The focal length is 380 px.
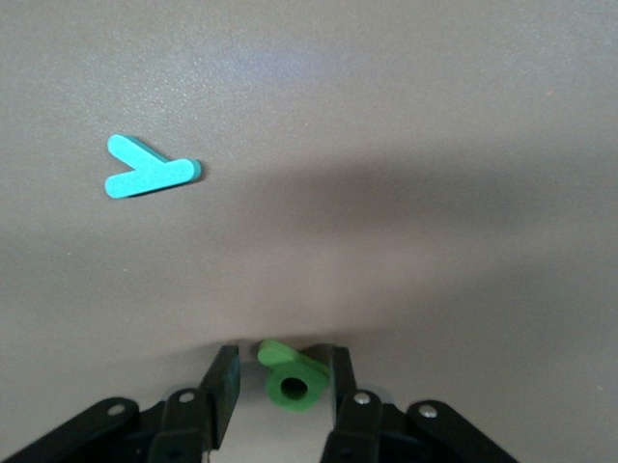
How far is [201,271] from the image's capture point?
155 millimetres

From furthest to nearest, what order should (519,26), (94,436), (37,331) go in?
(37,331) → (519,26) → (94,436)

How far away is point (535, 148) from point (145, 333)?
6.94 inches

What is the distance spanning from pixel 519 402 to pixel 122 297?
18.1cm

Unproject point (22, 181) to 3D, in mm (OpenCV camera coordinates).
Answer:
(-115, -20, 148)

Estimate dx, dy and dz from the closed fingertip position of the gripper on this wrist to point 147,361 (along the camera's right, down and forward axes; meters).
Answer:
(-0.062, -0.003, 0.000)

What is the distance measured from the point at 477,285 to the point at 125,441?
0.136 metres

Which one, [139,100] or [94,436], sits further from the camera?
[139,100]

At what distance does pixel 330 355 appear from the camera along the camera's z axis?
0.150 metres

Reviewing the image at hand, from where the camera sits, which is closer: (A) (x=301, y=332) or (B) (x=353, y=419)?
(B) (x=353, y=419)

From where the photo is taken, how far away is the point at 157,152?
0.144 m

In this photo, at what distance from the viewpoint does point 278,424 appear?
0.171 m

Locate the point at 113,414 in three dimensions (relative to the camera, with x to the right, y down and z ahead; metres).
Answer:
(-0.057, 0.052, 0.106)

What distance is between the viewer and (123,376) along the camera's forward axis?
16.6cm

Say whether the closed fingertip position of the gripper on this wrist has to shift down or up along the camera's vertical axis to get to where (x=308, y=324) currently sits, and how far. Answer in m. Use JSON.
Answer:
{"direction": "up", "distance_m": 0.021}

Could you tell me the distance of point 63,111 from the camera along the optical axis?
142 millimetres

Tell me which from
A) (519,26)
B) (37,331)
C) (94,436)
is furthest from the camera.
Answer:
(37,331)

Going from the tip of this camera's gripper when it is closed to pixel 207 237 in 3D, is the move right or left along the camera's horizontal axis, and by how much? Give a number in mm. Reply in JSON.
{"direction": "left", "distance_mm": 31}

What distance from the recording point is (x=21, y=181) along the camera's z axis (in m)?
0.148

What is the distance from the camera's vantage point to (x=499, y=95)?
0.138m

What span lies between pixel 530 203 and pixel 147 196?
152 mm

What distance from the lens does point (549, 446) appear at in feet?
0.560

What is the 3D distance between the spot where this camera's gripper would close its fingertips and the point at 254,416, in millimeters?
29

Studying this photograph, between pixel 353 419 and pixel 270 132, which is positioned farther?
pixel 270 132

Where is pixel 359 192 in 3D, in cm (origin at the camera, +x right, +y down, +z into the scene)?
(1.9, -1.6, 14.6)

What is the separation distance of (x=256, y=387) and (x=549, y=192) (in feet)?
0.482
